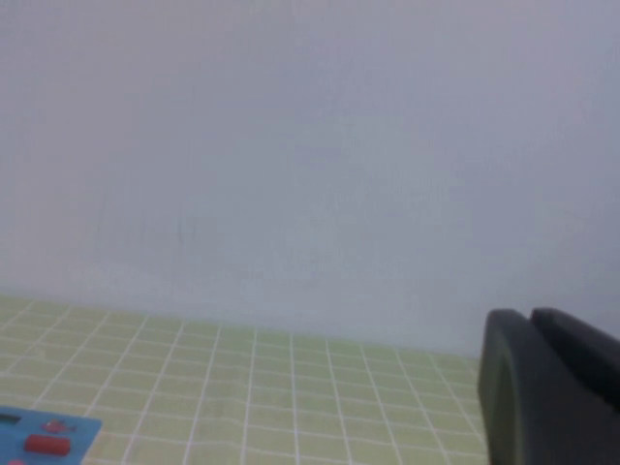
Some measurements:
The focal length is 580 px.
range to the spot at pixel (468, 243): 27.8 in
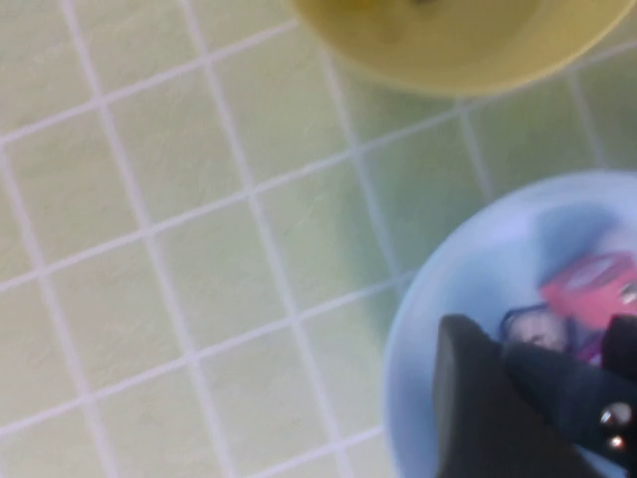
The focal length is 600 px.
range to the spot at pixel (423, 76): 7.6 in
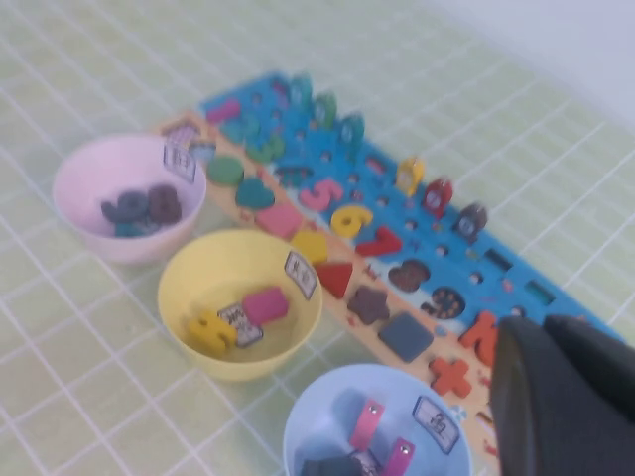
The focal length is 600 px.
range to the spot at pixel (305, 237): 20.6 in
